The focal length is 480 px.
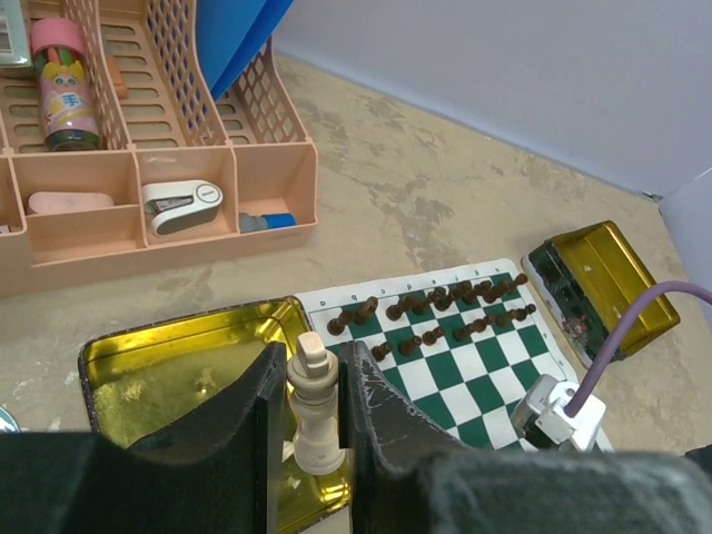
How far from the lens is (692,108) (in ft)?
2.56

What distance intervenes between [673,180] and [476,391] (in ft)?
2.32

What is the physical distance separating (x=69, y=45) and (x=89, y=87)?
40 millimetres

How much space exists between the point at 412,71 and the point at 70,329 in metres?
0.56

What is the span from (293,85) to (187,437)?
609mm

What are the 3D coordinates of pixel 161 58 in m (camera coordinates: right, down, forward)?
(-0.208, -0.223, 0.506)

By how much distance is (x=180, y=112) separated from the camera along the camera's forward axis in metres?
0.49

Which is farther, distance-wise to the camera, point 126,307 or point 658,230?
point 658,230

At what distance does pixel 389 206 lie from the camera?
0.59 metres

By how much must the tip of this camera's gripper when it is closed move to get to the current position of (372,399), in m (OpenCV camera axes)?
(0.014, 0.000, -0.052)

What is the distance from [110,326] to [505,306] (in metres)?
0.44

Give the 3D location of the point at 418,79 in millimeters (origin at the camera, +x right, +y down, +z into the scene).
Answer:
(93, -278, 712)

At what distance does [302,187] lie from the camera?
47.6cm

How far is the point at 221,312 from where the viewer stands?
37.2 cm

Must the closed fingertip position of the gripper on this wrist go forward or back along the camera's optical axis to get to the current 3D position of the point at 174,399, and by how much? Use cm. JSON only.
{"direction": "forward", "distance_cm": 21.9}

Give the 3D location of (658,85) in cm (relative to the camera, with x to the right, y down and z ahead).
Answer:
(46.4, -27.9, 73.9)

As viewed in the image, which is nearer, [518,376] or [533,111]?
[518,376]

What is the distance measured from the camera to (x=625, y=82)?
2.407 ft

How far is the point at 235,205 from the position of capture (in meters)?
0.42

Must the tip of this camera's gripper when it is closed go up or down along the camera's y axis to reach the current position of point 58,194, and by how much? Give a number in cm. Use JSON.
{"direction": "up", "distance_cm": 8.2}

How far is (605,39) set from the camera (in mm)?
672

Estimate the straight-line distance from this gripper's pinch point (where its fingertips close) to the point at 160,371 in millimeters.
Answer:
273

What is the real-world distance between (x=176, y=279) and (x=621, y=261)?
2.009 feet

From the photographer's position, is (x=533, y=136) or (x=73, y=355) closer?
(x=73, y=355)

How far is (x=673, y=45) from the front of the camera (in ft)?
2.24

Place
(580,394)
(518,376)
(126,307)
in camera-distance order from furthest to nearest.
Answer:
1. (518,376)
2. (126,307)
3. (580,394)

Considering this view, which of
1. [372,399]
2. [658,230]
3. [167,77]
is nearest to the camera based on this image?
[372,399]
